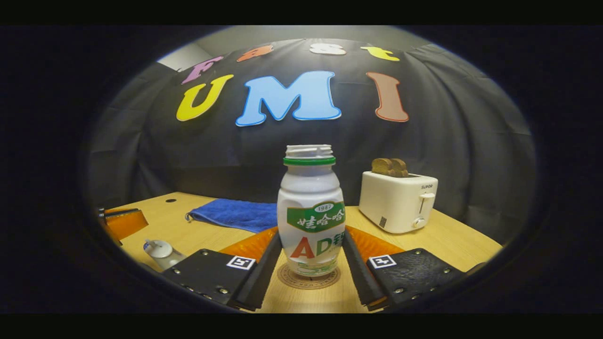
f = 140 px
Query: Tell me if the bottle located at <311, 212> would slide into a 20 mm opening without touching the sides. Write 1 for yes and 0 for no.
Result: 0
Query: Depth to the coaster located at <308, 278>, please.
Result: 145 mm.
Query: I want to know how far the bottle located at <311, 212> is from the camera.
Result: 99 mm.
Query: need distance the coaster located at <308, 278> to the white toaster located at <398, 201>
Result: 237 mm.
